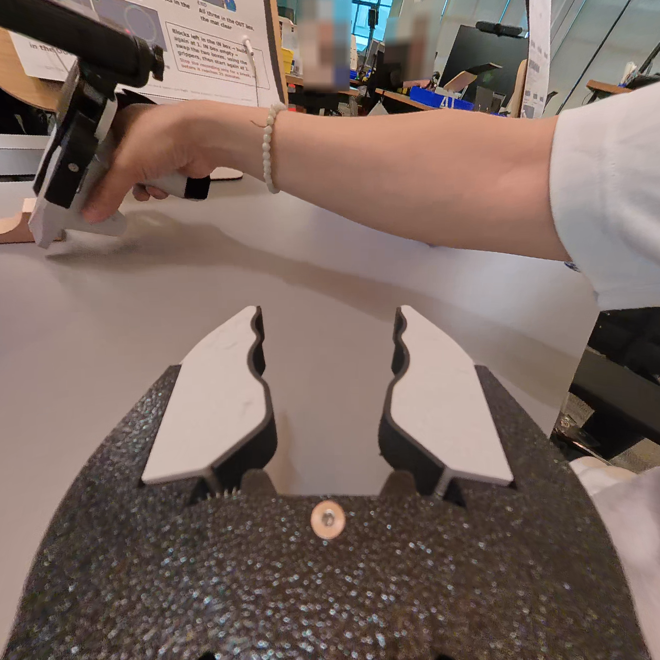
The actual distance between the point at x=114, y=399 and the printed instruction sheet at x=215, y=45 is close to 17.7 inches.
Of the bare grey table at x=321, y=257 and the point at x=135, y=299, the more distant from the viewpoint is the bare grey table at x=321, y=257.
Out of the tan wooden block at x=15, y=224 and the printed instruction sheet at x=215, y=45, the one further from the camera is the printed instruction sheet.
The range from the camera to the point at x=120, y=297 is 9.5 inches.
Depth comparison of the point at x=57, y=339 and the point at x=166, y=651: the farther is the point at x=57, y=339.
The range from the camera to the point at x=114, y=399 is 7.0 inches.
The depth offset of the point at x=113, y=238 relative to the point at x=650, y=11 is -150.2 inches.
